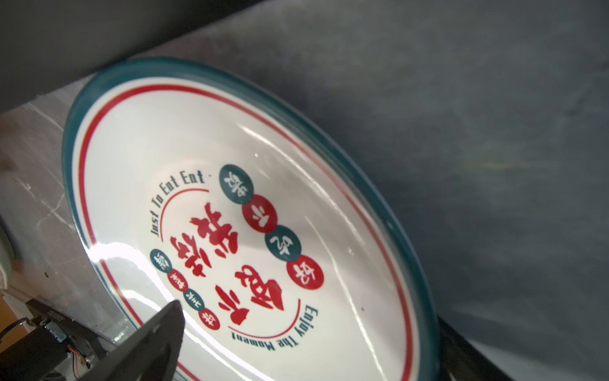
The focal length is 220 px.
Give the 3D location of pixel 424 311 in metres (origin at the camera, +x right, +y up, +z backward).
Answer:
(0.038, -0.036, -0.074)

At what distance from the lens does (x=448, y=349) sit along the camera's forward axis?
0.075 metres

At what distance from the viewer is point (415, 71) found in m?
0.069

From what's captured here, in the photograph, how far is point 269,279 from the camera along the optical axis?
10.8 centimetres

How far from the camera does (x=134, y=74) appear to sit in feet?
0.272

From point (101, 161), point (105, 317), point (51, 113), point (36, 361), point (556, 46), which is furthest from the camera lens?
point (36, 361)

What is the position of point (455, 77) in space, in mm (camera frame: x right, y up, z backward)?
(44, 31, -67)

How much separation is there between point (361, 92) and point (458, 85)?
0.090 ft

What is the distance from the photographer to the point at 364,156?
3.31 inches

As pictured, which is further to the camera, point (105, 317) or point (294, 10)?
point (105, 317)

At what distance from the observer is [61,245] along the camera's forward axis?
23.1 cm

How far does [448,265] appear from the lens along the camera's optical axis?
0.089 m

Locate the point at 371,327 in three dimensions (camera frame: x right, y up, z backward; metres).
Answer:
(0.026, -0.049, -0.089)

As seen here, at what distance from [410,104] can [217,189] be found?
80 mm

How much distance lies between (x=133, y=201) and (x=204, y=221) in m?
0.054

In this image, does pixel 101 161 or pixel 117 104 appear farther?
pixel 101 161

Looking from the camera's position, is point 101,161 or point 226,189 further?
point 101,161

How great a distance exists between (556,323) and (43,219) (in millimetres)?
388

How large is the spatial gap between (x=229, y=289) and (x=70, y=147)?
11.5 cm

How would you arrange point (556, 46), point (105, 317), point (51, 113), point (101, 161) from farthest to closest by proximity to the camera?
point (105, 317) → point (51, 113) → point (101, 161) → point (556, 46)

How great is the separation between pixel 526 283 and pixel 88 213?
224mm

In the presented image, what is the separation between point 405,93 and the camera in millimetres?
72

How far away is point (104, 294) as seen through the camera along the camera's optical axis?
0.771 feet
